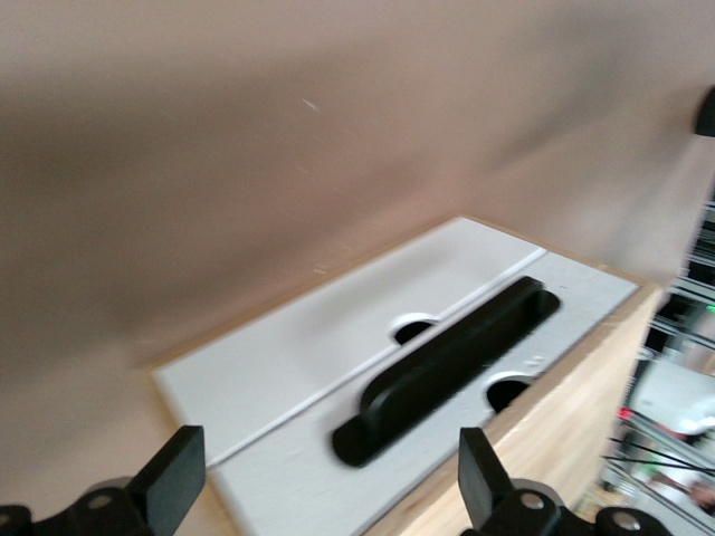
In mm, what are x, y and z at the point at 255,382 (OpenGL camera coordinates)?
(-74, -77, -303)

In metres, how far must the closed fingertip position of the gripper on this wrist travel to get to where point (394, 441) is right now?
0.097

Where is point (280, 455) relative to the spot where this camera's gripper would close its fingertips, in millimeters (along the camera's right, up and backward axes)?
(-36, -44, -87)

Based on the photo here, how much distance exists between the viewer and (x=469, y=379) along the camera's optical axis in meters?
0.284

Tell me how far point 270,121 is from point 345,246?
5.39 inches

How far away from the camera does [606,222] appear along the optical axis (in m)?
0.808

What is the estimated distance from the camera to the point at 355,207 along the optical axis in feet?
1.275

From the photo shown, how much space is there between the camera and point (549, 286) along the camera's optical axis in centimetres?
35.4

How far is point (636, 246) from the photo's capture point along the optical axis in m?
0.997

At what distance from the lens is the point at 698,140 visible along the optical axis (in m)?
0.965

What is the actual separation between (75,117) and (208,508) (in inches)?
8.96

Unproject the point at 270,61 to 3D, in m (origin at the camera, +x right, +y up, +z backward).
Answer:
(-0.060, 0.140, -0.286)

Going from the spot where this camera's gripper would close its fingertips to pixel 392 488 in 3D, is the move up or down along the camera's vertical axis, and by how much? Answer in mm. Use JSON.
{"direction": "down", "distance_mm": 51}

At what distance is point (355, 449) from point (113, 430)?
0.630 feet

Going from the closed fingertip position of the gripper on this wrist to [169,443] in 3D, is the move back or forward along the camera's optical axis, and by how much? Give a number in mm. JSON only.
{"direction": "back", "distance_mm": 30}

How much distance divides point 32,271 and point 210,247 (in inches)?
4.14

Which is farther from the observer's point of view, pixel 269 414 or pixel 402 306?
pixel 402 306

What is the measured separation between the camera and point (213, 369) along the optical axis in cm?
31.8

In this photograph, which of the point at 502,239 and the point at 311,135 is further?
the point at 502,239

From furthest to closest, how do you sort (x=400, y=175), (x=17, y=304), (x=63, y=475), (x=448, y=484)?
1. (x=400, y=175)
2. (x=63, y=475)
3. (x=17, y=304)
4. (x=448, y=484)

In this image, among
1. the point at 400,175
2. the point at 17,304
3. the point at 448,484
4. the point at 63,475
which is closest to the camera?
the point at 448,484

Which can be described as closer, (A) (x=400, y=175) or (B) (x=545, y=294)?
(B) (x=545, y=294)

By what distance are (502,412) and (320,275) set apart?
7.90 inches

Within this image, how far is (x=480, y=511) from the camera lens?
0.118m

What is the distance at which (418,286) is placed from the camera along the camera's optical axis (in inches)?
14.68

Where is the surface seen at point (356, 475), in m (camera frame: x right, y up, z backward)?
(-0.002, -0.110, -0.235)

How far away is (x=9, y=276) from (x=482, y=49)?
16.19 inches
